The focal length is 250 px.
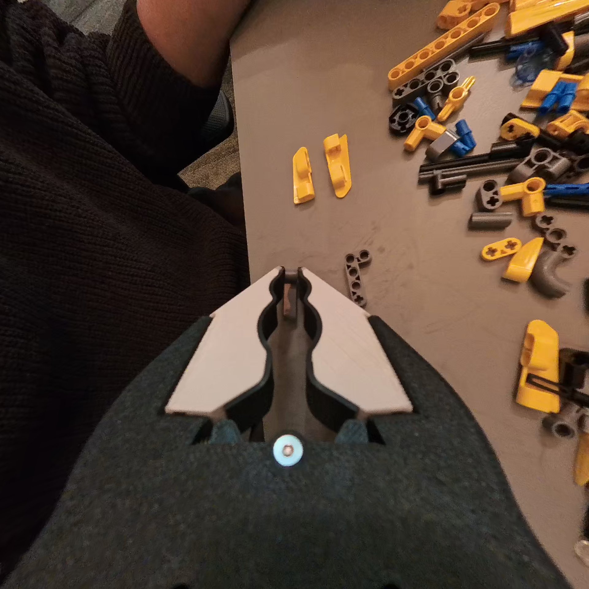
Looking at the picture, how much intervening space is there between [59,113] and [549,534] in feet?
1.25

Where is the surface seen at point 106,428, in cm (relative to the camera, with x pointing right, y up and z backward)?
(-4.6, -3.2, -6.0)

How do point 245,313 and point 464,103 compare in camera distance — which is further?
point 464,103

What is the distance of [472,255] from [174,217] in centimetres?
24.8

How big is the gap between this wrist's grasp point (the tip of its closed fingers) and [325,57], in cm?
15.0

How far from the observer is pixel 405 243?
5.48 inches

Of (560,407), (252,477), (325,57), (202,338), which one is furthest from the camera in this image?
(325,57)

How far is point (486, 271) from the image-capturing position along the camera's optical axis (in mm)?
123

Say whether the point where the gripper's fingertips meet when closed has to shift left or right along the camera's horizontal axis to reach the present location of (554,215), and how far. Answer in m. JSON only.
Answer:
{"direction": "right", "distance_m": 0.121}

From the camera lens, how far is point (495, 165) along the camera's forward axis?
12.2cm

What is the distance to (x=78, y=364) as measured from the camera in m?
0.16

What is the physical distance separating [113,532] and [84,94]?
0.33 m

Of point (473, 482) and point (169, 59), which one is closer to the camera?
point (473, 482)

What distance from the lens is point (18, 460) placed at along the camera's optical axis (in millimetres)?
133

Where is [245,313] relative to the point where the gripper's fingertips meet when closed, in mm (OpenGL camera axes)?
(-19, -22, 55)

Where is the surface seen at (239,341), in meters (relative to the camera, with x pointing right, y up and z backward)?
(-0.019, -0.016, -0.085)

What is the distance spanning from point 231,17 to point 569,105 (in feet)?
0.78

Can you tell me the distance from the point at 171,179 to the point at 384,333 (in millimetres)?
353

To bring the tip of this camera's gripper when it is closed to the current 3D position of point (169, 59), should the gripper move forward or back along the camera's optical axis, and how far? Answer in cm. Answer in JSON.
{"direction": "forward", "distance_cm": 6.1}

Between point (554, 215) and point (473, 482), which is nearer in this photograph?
point (473, 482)

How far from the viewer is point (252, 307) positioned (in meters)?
0.10

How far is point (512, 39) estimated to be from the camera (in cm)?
12.4

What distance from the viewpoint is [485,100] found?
0.13 meters

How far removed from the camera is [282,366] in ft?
0.53

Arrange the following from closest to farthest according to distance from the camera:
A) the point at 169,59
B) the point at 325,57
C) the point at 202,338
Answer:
the point at 202,338, the point at 325,57, the point at 169,59

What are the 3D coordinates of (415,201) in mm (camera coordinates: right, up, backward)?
(68, 53, -139)

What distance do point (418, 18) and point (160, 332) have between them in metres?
0.27
